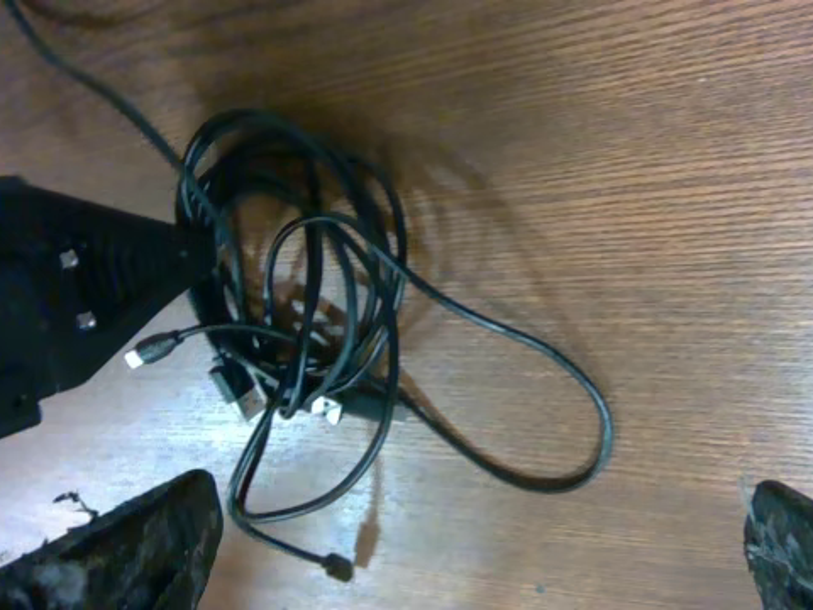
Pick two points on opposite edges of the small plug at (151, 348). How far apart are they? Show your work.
Actual size ≈ 2.9 cm
Endpoints: (124, 358), (182, 339)
Size in pixels = √((182 − 124)² + (358 − 339)²) = 61 px
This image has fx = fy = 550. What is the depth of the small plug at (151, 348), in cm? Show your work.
Depth = focal length × actual size ÷ size in pixels = 550 × 2.9 ÷ 61 = 26.1 cm
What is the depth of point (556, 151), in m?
0.180
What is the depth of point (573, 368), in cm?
19.8
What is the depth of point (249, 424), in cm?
26.9
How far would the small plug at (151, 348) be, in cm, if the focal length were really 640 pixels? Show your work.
Depth = focal length × actual size ÷ size in pixels = 640 × 2.9 ÷ 61 = 30.4 cm
